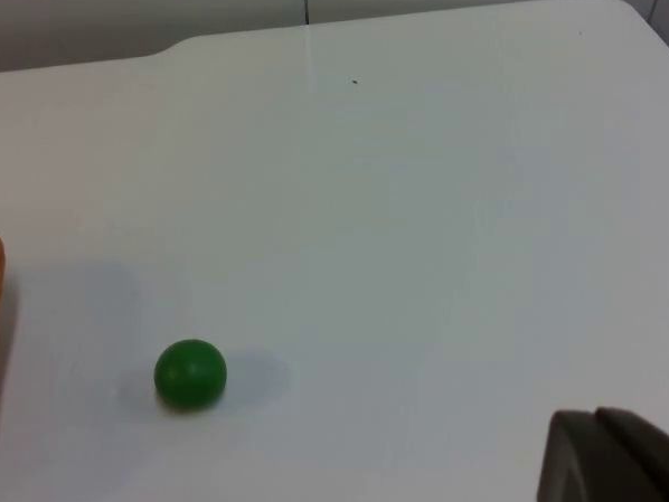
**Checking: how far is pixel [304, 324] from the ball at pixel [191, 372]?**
About 9.6 cm.

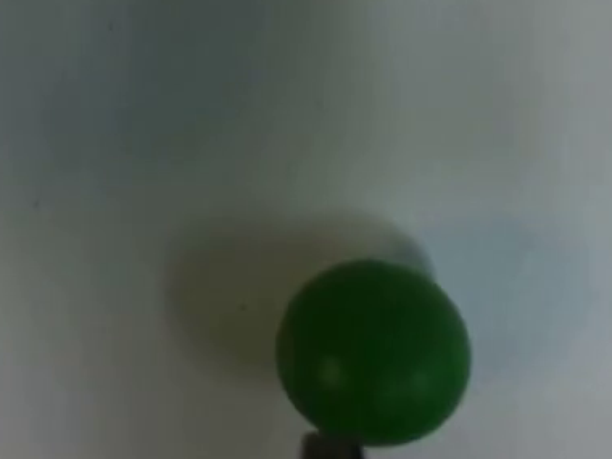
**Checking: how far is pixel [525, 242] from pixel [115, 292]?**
About 10.5 cm.

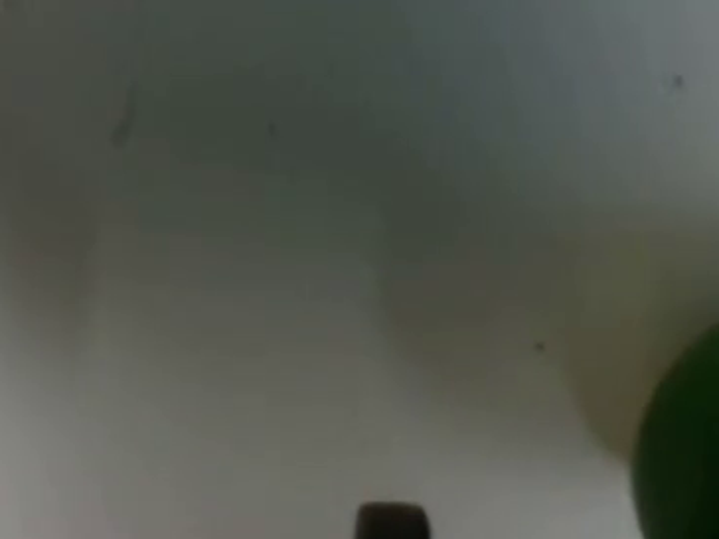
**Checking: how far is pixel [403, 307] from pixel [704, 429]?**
About 4.0 cm.

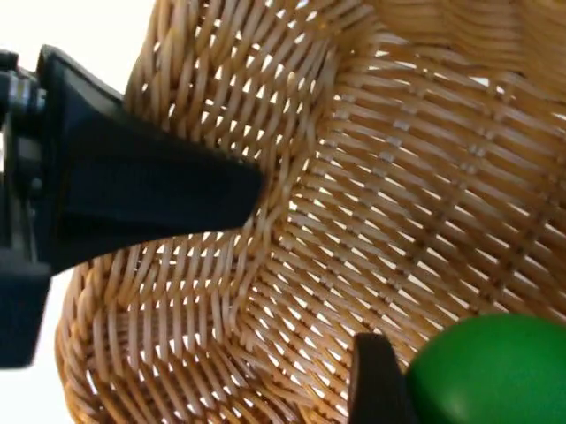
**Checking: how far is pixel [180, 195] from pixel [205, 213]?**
About 1.0 cm.

